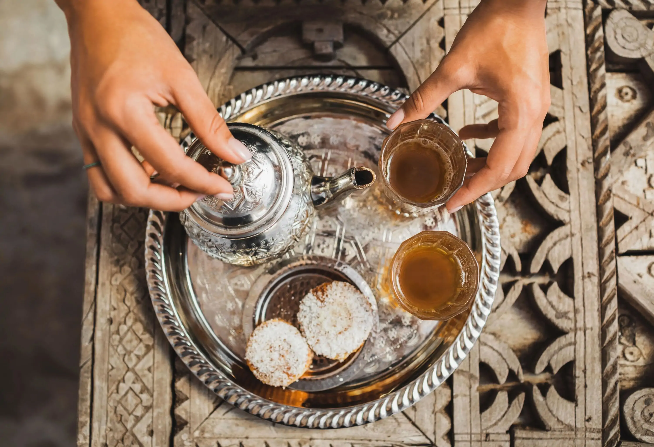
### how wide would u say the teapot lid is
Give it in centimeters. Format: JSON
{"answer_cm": 7.3}

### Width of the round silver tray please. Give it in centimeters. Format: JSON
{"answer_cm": 28.6}

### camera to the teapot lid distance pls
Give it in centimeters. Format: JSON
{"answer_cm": 32.9}

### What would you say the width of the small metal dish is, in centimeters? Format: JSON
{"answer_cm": 10.6}

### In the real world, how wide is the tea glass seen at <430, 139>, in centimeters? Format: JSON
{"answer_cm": 6.8}

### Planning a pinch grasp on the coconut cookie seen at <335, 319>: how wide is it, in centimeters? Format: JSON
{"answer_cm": 6.1}

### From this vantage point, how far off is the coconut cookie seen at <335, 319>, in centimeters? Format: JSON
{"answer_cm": 40.7}

